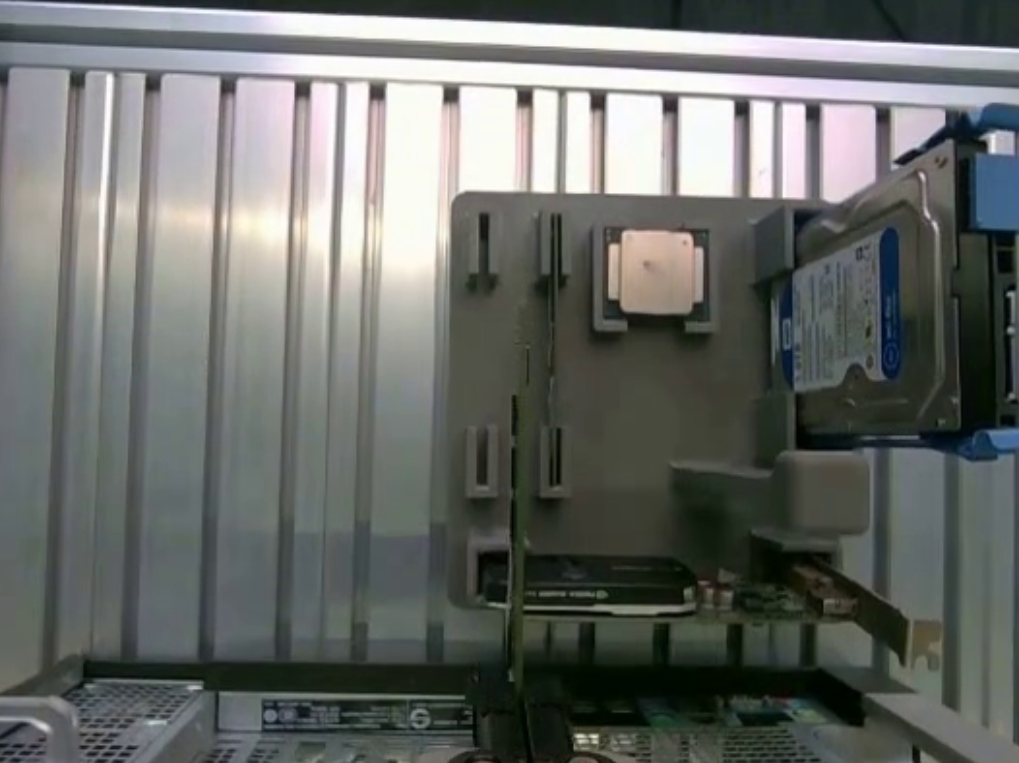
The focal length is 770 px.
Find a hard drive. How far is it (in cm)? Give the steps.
Location: (895, 303)
Edge pixels: (895, 173), (895, 436)
Span in the image = 436 - 173 = 263 px
True span ≈ 10.1 cm
Distance from the camera = focal length · true span / span in the image = 770 · 10.1 / 263 = 29.6 cm
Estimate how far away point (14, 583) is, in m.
0.389
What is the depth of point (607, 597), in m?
0.323
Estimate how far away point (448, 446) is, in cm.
39.8
